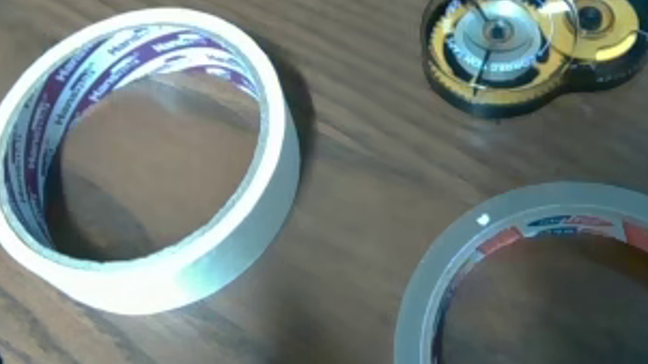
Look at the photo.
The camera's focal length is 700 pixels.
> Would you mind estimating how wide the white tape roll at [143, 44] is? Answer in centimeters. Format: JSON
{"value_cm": 8.7}
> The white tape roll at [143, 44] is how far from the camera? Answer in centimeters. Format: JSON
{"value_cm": 22.7}
